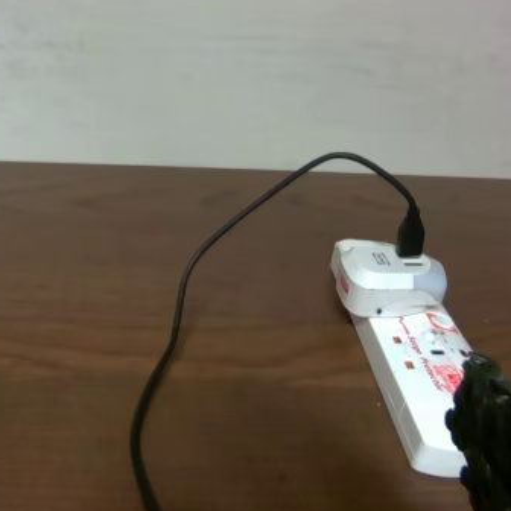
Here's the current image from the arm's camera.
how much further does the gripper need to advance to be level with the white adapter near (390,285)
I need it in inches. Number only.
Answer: 8.3
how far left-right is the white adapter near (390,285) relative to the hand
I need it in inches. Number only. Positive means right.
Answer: 5.0
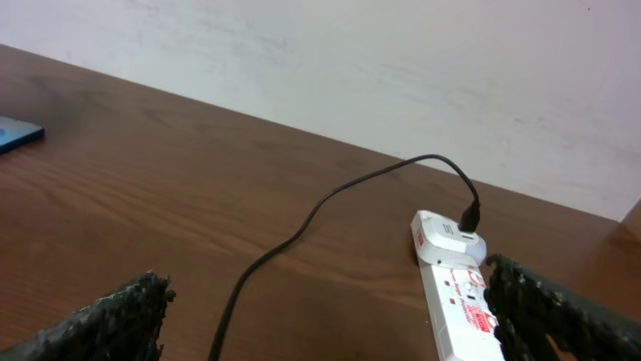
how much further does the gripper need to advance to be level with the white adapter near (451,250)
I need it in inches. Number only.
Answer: 7.8
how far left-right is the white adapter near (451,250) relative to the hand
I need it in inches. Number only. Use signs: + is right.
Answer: 5.3
